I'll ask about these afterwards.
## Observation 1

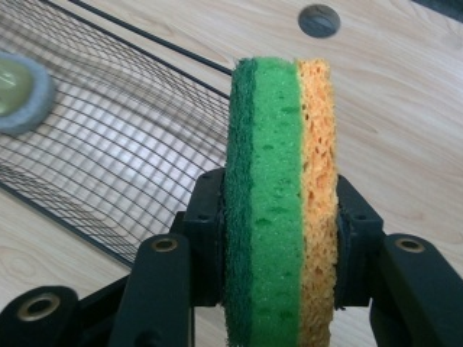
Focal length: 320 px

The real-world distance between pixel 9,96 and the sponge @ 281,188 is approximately 13 inches.
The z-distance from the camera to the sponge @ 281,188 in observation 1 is 3 inches.
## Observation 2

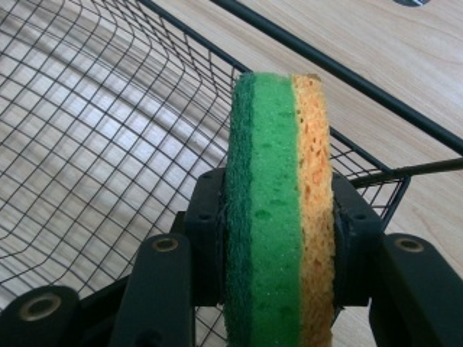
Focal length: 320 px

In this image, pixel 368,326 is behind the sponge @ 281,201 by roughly 5 inches.
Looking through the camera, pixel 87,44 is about 8 inches away.
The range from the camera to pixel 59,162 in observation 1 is 12 inches.
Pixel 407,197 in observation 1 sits 12 inches from the camera.
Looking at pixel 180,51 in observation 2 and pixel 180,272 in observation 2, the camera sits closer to pixel 180,272 in observation 2.
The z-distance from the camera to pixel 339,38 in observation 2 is 9 inches.
